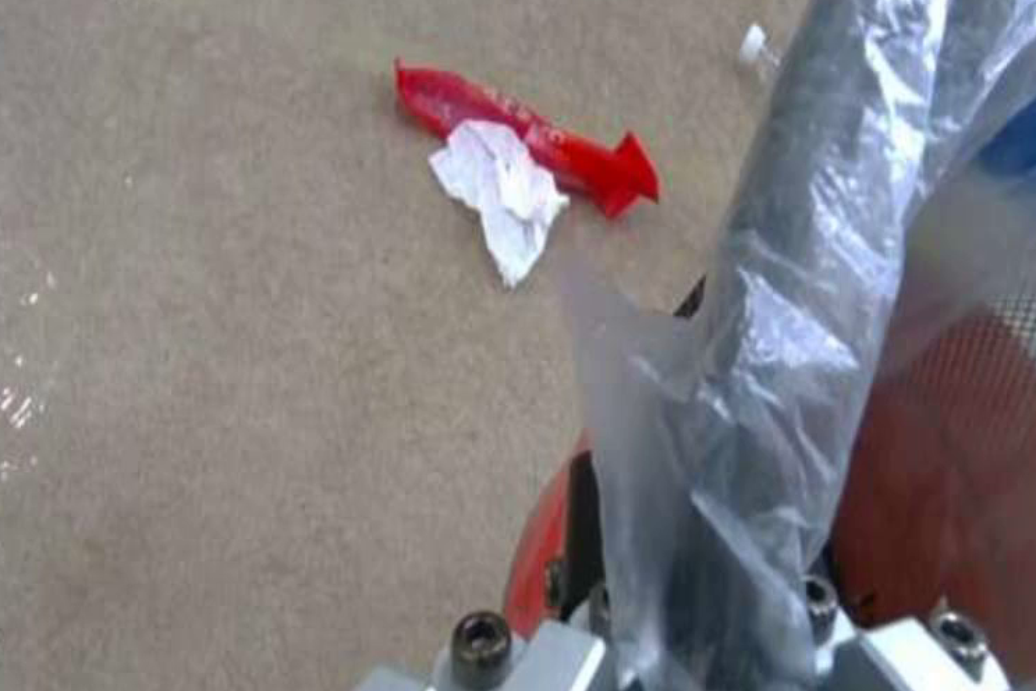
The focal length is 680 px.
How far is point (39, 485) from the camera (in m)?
0.357
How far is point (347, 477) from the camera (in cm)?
43.0
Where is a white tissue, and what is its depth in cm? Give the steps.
Pixel: (488, 169)
Endpoints: (478, 211), (544, 169)
Size in pixels = √((544 − 478)² + (211 − 169)²) = 78 px
Physical size ≈ 6.4 cm
Depth = focal length × physical size / size in pixels = 680 × 6.4 / 78 = 55.8 cm
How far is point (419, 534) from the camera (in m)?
0.437
